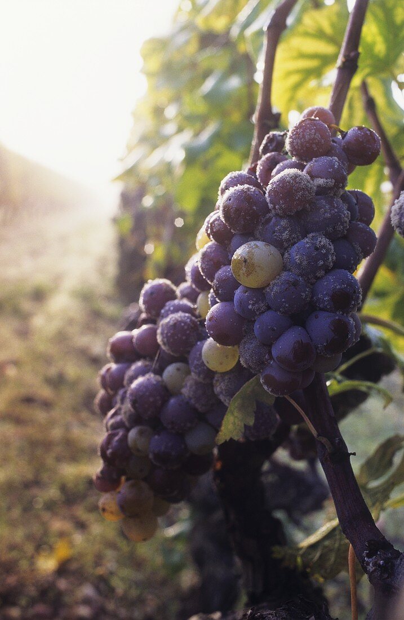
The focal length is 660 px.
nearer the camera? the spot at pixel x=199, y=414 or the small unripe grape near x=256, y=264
The small unripe grape near x=256, y=264 is nearer.
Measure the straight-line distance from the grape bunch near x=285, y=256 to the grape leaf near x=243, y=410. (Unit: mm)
Best guess: 55 millimetres.
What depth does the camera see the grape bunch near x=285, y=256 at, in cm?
The camera is 20.8 centimetres from the grape bunch near x=285, y=256.
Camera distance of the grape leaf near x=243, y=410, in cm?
It's about 22.5 centimetres away.
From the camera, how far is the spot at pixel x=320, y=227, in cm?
Maybe 21.0 centimetres.
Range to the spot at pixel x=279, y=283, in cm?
I'd estimate 20.3 centimetres.
